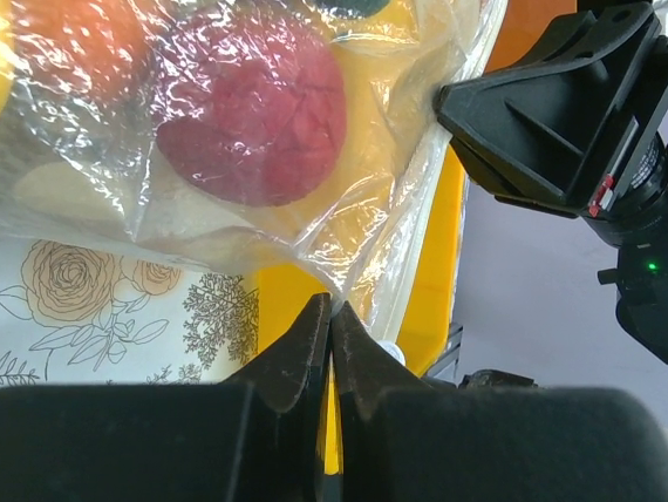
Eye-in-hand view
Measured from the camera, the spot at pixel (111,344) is 20 cm away.
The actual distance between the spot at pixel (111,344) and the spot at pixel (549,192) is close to 20 cm.
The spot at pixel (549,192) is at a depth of 20 cm.
